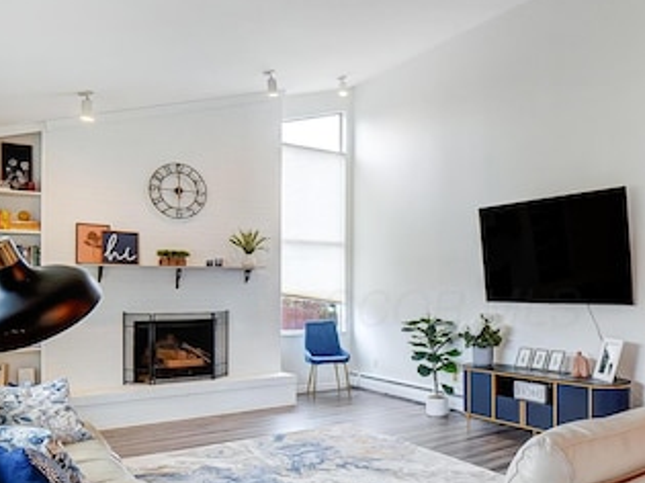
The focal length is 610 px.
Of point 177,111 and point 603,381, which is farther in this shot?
point 177,111

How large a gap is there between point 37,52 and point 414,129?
3962 millimetres

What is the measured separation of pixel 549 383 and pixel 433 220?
2593 mm

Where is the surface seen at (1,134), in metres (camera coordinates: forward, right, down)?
(6.41, -2.80, -0.92)

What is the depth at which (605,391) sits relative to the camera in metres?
4.34

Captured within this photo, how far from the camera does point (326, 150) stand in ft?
27.7

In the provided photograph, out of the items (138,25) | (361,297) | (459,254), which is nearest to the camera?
(138,25)

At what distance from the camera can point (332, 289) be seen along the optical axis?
8.30 meters

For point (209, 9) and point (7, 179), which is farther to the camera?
point (7, 179)

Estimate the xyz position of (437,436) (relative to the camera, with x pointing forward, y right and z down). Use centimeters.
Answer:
(528, 103, 176)

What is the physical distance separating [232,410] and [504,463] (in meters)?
3.23

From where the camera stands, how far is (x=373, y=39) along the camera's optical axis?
6.30m

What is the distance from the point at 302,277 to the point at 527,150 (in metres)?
3.57

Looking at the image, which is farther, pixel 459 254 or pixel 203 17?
pixel 459 254

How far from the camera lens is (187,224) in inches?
276

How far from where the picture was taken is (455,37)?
671 cm

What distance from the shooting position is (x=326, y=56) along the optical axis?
6.47 metres

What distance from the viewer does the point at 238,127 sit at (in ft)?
24.0

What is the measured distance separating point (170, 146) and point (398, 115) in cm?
258

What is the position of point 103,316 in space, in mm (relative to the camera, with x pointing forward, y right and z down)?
(6505, -2062, 762)

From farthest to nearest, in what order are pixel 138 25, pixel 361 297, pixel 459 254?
pixel 361 297 → pixel 459 254 → pixel 138 25

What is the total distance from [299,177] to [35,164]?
292 cm

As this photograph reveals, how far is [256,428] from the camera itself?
19.1 feet
